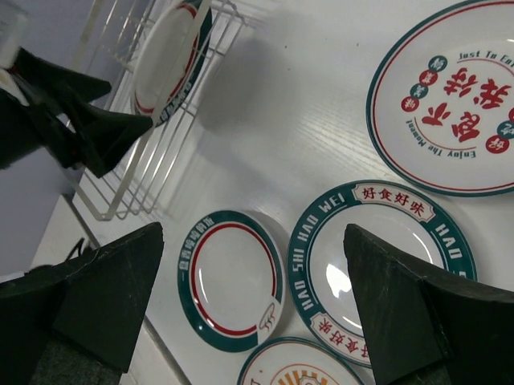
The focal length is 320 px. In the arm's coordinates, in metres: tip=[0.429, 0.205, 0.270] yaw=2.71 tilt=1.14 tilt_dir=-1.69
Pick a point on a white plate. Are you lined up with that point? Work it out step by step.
White plate: pixel (230, 268)
Where the gripper would land if lowered straight down: (387, 238)
Gap right in the image ≈ -0.228 m
Gap up in the image ≈ -0.041 m
Image right, in the arm's axes = (cos(yaw), sin(yaw)) = (cos(2.71), sin(2.71)) = (-0.908, 0.418)
Image up, in the arm's axes = (-sin(yaw), cos(yaw)) = (-0.418, -0.908)
Move = gap right × image right + gap up × image up = -0.228 × (-0.908, 0.418) + (-0.041) × (-0.418, -0.908) = (0.224, -0.058) m
Goal = tip + move = (0.429, 0.205) + (0.224, -0.058) = (0.653, 0.147) m
Length of the move = √(0.224² + (-0.058)²) = 0.231 m
Lined up (within 0.02 m)? 0.231 ≥ 0.02, so no
